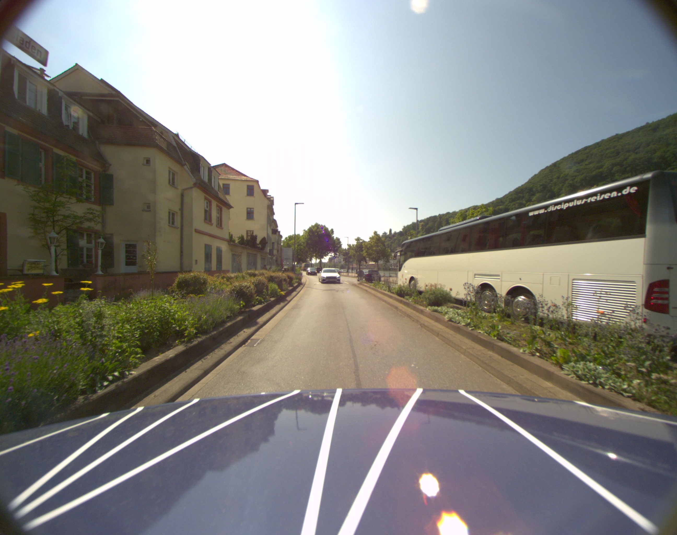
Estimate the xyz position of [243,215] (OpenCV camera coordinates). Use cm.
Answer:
(-1454, -830, 3597)

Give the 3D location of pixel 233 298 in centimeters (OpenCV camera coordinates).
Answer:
(-267, 72, 595)

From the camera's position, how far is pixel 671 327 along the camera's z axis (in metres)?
3.91

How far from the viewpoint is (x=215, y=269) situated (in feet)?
64.2

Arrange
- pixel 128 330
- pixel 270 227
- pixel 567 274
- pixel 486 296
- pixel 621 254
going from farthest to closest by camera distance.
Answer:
pixel 270 227 > pixel 486 296 > pixel 567 274 > pixel 621 254 > pixel 128 330

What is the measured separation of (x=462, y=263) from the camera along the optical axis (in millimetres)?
9400

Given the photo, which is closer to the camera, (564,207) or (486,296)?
(564,207)

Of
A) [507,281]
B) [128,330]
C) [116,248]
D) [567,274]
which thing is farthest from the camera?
[116,248]

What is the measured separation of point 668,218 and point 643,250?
0.58 m

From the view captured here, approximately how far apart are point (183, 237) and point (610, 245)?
19175mm

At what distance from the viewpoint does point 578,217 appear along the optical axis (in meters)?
5.93

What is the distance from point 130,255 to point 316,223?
61.0 metres

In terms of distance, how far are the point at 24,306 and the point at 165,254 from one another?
7439 millimetres

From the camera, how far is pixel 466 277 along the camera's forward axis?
9.15 meters

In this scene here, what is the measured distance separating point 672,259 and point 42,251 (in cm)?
1908

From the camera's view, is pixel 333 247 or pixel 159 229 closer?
pixel 159 229

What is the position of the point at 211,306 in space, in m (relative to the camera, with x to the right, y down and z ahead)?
(-2.77, 0.79, 5.13)

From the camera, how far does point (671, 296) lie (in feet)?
12.8

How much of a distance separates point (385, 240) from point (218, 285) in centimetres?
3516

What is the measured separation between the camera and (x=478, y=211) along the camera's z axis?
17072 millimetres

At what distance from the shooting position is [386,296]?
1101 cm

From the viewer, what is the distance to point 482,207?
18.3 meters
